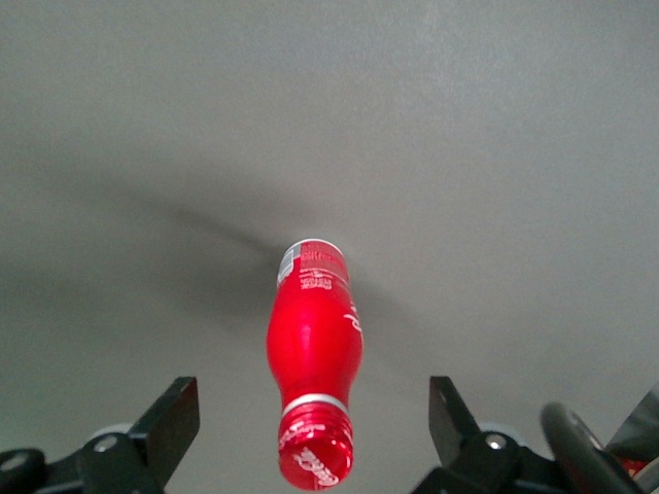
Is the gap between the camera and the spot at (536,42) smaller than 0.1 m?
no

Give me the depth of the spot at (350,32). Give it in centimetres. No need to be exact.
25

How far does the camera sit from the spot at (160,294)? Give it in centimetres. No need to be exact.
30

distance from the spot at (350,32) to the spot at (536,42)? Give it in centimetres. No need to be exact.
12

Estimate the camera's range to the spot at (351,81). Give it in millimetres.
260

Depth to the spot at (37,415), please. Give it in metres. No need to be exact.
0.32

